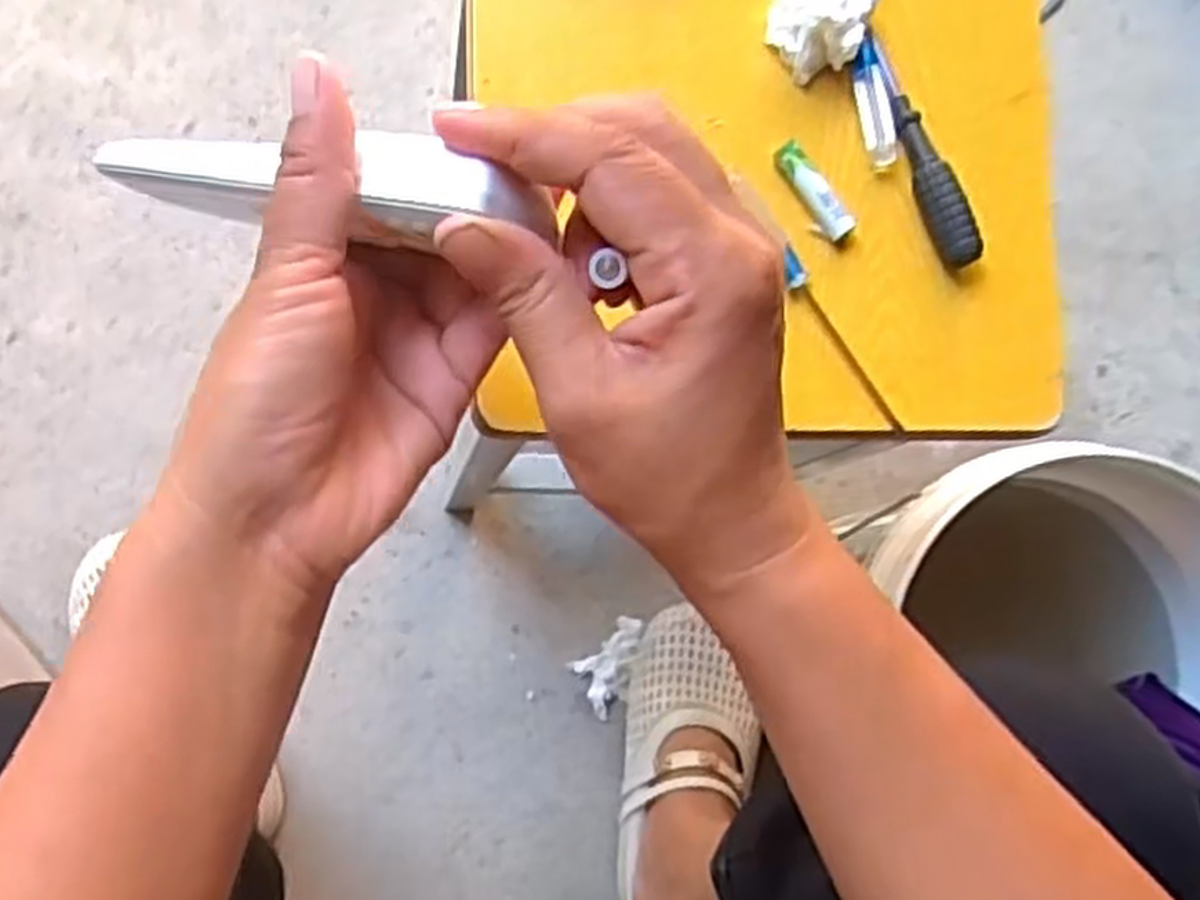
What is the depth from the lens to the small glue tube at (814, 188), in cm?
41.2
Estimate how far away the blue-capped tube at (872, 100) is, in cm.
41.7
